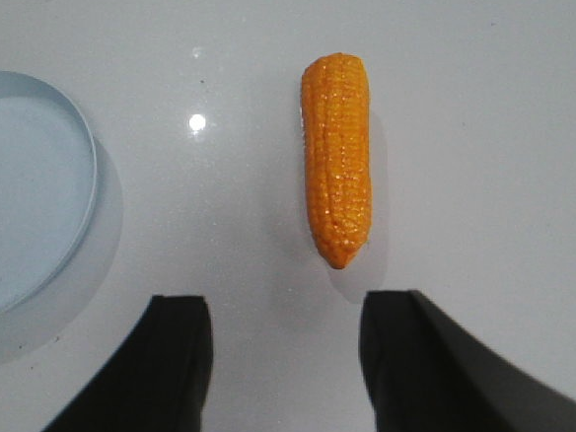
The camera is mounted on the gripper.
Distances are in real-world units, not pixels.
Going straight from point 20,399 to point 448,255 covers 269 millimeters.
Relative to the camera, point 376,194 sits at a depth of 314 millimeters.
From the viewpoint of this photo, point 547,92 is 329 millimeters away.
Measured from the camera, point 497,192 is 310 millimeters away.
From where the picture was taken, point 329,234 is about 274 millimeters away.
